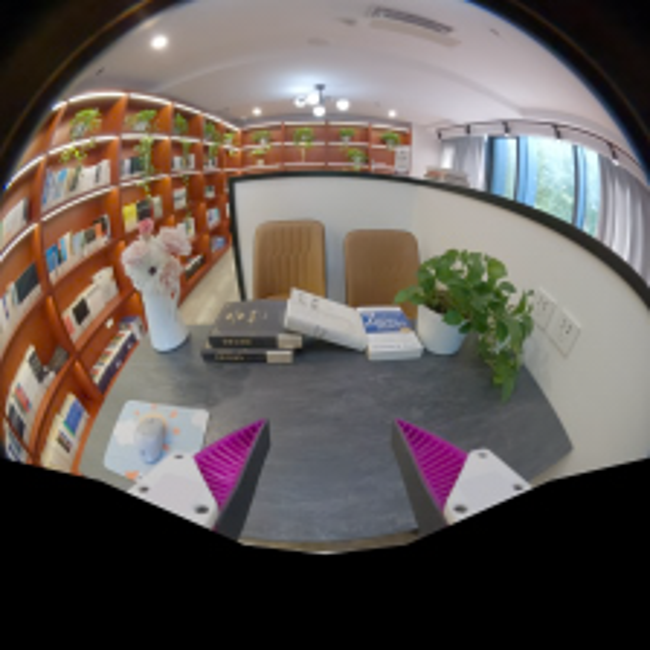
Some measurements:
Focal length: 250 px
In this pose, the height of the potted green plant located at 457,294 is 27.4 cm.
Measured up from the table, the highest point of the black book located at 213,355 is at 3.0 cm.
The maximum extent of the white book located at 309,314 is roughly 20.5 cm.
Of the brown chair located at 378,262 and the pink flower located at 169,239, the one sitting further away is the brown chair.
